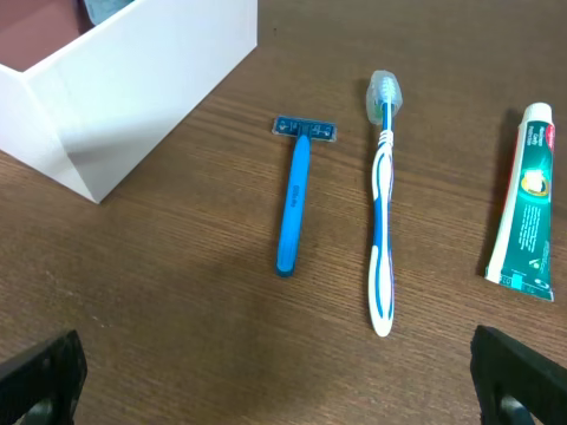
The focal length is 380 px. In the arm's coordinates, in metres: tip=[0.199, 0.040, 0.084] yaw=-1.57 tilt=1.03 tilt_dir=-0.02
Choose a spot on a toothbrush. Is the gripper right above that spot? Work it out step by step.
Toothbrush: pixel (383, 95)
Spot straight below the gripper: (258, 405)
Offset right in the picture: about 0.080 m
Offset up in the picture: about 0.190 m
Picture right, in the arm's axes = (cos(yaw), sin(yaw)) = (cos(-1.57), sin(-1.57)) = (0.001, -1.000)
Picture up, in the arm's axes = (-sin(yaw), cos(yaw)) = (1.000, 0.001)
Move = offset right * picture right + offset up * picture up = 0.080 * (0.001, -1.000) + 0.190 * (1.000, 0.001) = (0.190, -0.080) m
Target = tip + move = (0.199, 0.040) + (0.190, -0.080) = (0.389, -0.040) m
Distance to move = sqrt(0.190^2 + (-0.080)^2) = 0.206 m
Lined up (within 0.02 m)? 0.206 >= 0.02, so no
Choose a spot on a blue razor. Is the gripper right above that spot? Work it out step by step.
Blue razor: pixel (310, 130)
Spot straight below the gripper: (258, 405)
Offset right in the picture: about 0.030 m
Offset up in the picture: about 0.167 m
Picture right, in the arm's axes = (cos(yaw), sin(yaw)) = (cos(-1.57), sin(-1.57)) = (0.001, -1.000)
Picture up, in the arm's axes = (-sin(yaw), cos(yaw)) = (1.000, 0.001)
Move = offset right * picture right + offset up * picture up = 0.030 * (0.001, -1.000) + 0.167 * (1.000, 0.001) = (0.167, -0.030) m
Target = tip + move = (0.199, 0.040) + (0.167, -0.030) = (0.366, 0.010) m
Distance to move = sqrt(0.167^2 + (-0.030)^2) = 0.170 m
Lined up (within 0.02 m)? 0.170 >= 0.02, so no
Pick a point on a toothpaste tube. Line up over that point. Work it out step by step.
Toothpaste tube: pixel (520, 261)
Spot straight below the gripper: (258, 405)
Offset right in the picture: about 0.141 m
Offset up in the picture: about 0.071 m
Picture right, in the arm's axes = (cos(yaw), sin(yaw)) = (cos(-1.57), sin(-1.57)) = (0.001, -1.000)
Picture up, in the arm's axes = (-sin(yaw), cos(yaw)) = (1.000, 0.001)
Move = offset right * picture right + offset up * picture up = 0.141 * (0.001, -1.000) + 0.071 * (1.000, 0.001) = (0.071, -0.141) m
Target = tip + move = (0.199, 0.040) + (0.071, -0.141) = (0.270, -0.101) m
Distance to move = sqrt(0.071^2 + (-0.141)^2) = 0.158 m
Lined up before moving (within 0.02 m)? 0.158 >= 0.02, so no
